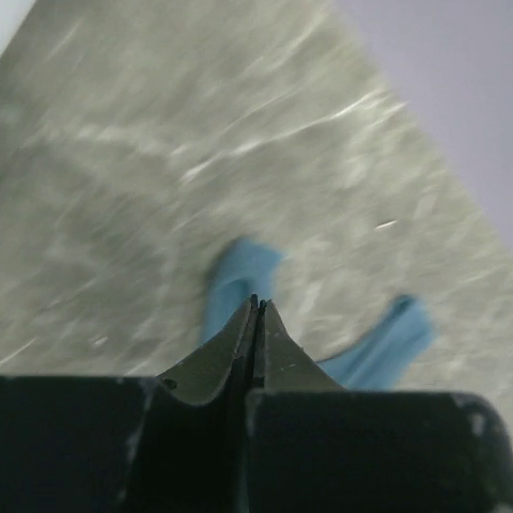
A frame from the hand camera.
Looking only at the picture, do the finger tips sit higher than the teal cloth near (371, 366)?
Yes.
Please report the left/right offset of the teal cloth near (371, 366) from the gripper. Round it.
10 centimeters to the right.
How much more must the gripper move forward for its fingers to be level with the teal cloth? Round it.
Around 10 centimeters.
